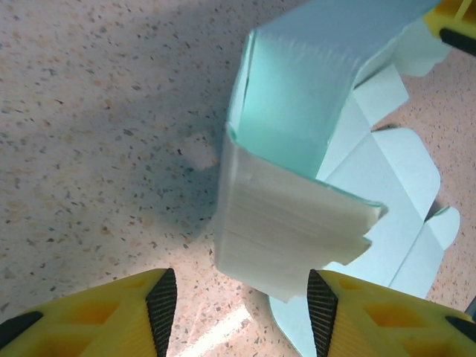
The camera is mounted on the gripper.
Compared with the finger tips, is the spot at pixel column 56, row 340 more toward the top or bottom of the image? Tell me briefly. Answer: The spot at pixel column 56, row 340 is closer to the bottom edge than the finger tips.
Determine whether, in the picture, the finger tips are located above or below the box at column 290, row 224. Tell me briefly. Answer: The finger tips appear below the box at column 290, row 224 in the picture.
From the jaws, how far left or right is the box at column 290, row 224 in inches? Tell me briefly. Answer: Around 0.6 inches right.
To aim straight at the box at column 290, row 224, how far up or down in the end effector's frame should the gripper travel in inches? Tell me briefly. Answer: Offset is 0.9 inches up.
